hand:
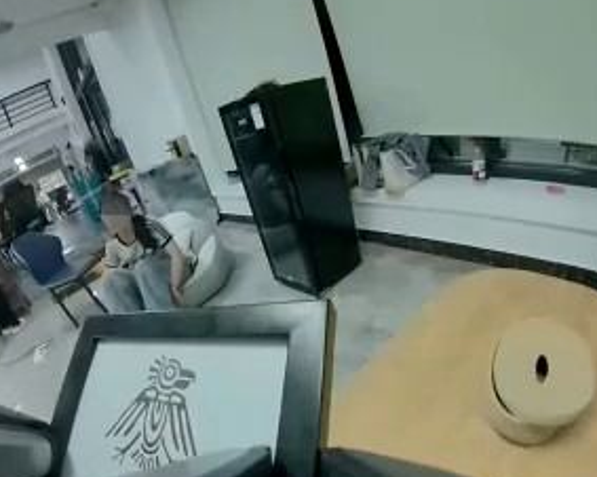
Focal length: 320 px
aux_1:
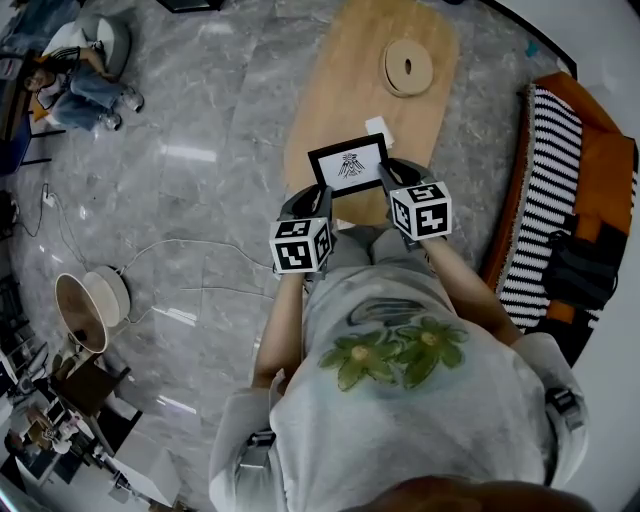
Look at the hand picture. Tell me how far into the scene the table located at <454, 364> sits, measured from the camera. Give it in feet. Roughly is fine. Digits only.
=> 2
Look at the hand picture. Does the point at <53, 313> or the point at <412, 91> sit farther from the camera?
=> point at <53, 313>
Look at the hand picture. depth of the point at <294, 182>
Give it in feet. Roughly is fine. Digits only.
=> 5
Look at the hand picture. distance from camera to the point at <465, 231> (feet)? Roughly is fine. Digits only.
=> 5
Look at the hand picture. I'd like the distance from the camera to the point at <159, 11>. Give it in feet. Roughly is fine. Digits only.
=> 9
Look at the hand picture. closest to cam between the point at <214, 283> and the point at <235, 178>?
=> point at <214, 283>
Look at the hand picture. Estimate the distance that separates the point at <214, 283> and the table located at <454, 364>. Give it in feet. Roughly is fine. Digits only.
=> 6
